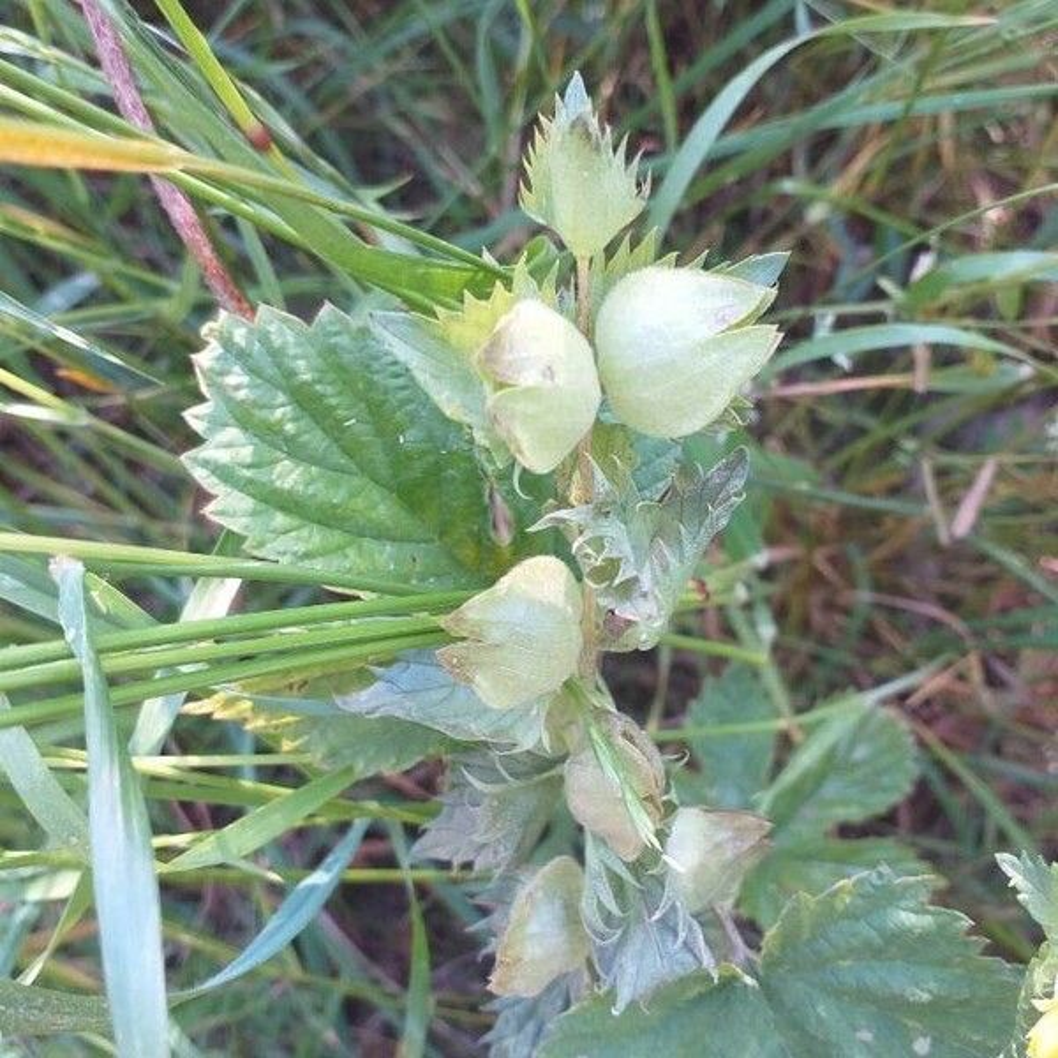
I'm trying to figure out if the serrated leaf at 337,454 or the blade of grass crossing plant at 119,850 is closer to the camera. Which?
Out of the serrated leaf at 337,454 and the blade of grass crossing plant at 119,850, closest to the camera is the blade of grass crossing plant.
I'm trying to figure out if pixel 376,512 or pixel 699,307 is closer to the camera. Which?
Out of pixel 376,512 and pixel 699,307, closest to the camera is pixel 699,307.
I'm trying to figure out if pixel 787,829 or pixel 272,635 is closer to the camera. Which?
Out of pixel 787,829 and pixel 272,635, closest to the camera is pixel 272,635.
Using depth, how far is the blade of grass crossing plant at 119,850 from the serrated leaf at 337,454 in centimeters? A rough figure will do.
The 3D distance between the blade of grass crossing plant at 119,850 and the serrated leaf at 337,454 comes to 6 centimeters.
what is distance of the plant stem at 586,487 to the camera
I need it in centimeters. A rough figure will do.
The distance between the lens and the plant stem at 586,487 is 21 centimeters.
Tell me the distance between pixel 787,829 and the plant stem at 586,487. I need it in centimeters. A rough figure will do.
The vector from pixel 787,829 to the plant stem at 586,487 has a length of 12 centimeters.
